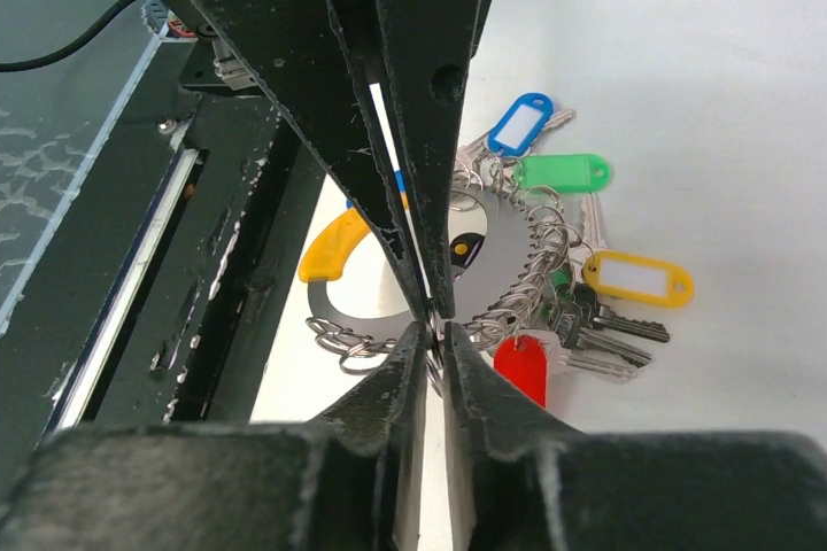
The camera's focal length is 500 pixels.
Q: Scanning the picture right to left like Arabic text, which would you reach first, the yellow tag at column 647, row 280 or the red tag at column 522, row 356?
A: the yellow tag
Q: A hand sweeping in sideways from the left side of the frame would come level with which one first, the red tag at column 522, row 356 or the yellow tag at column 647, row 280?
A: the red tag
